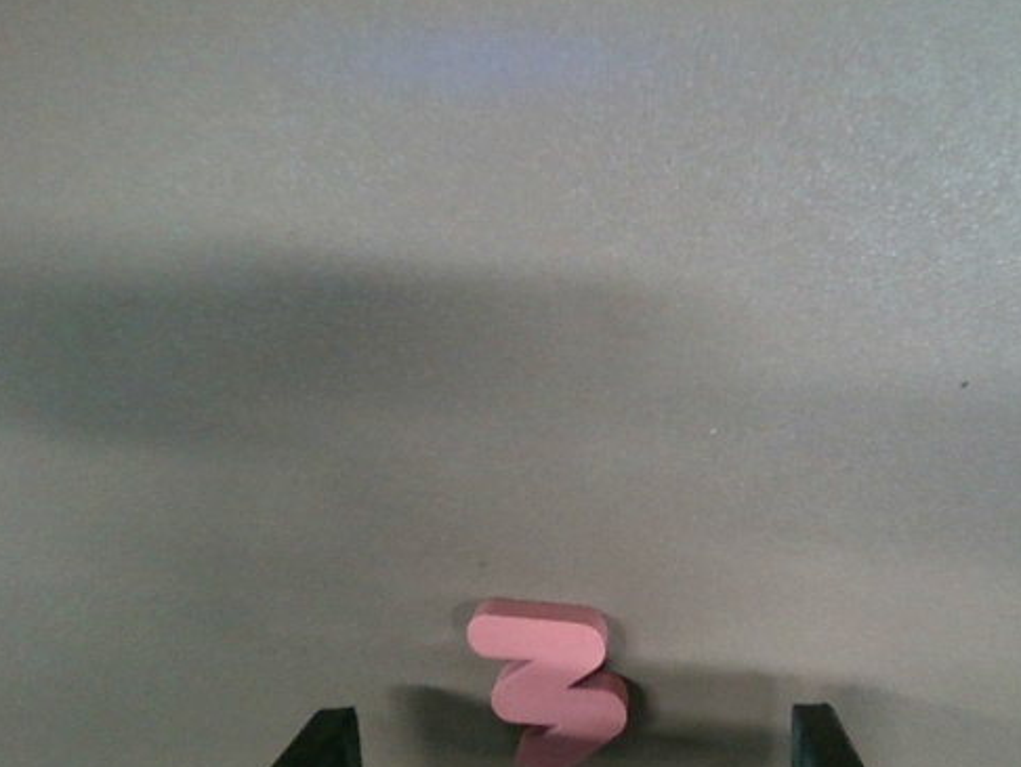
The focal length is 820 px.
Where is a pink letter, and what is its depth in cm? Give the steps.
Location: (553, 644)
Opposite edges: (526, 602), (585, 760)
Size in the image = sqrt((585 - 526)**2 + (760 - 602)**2) = 169 px
True size ~ 3.2 cm
Distance = focal length * true size / size in the image = 820 * 3.2 / 169 = 15.5 cm
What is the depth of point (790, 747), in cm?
15.8
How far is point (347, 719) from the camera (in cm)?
14.5
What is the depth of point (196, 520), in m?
0.156
